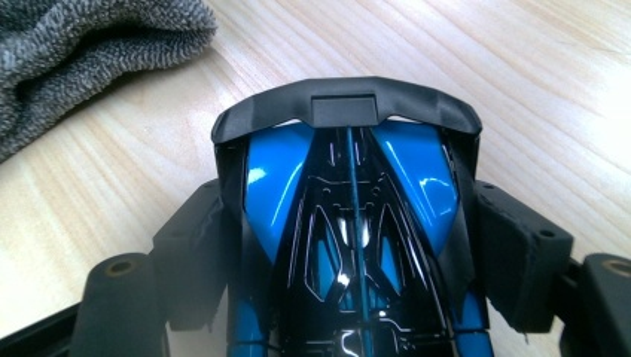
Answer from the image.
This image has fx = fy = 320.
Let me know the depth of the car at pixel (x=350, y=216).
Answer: Estimated at 2.8 in.
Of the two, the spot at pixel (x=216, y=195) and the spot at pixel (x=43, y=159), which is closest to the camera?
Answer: The spot at pixel (x=216, y=195) is closer.
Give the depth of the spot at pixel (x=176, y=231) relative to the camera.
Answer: The camera is 2.5 in from the spot at pixel (x=176, y=231).
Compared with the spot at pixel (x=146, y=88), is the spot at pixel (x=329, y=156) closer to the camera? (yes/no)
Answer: yes
